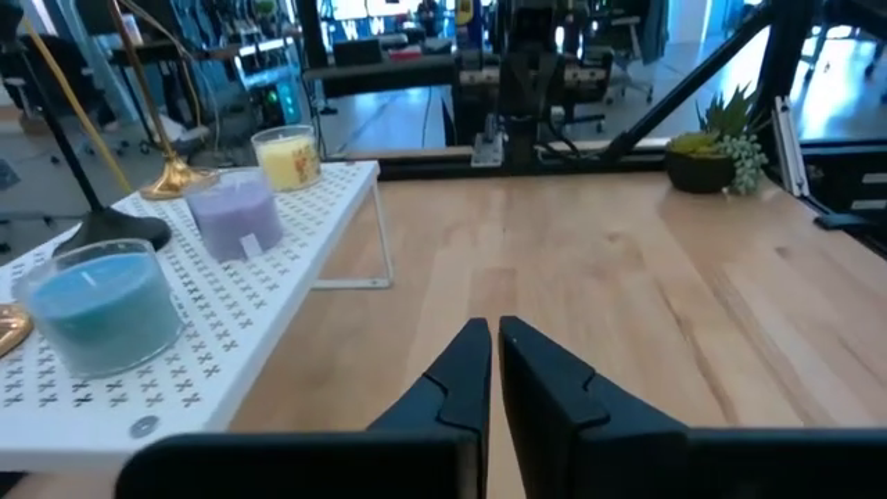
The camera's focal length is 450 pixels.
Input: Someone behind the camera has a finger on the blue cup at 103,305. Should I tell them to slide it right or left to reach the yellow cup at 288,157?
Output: Right.
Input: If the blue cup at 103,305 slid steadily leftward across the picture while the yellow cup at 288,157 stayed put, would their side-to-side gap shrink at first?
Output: No.
